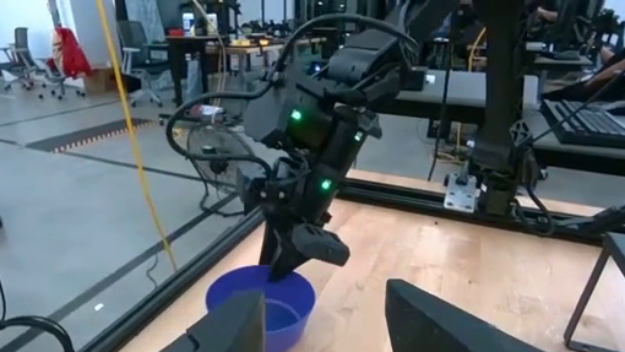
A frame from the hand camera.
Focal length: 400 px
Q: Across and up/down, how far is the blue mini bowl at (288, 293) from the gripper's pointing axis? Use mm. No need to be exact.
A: Left by 7 mm, down by 181 mm.
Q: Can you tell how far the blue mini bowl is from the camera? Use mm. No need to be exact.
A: 469 mm.
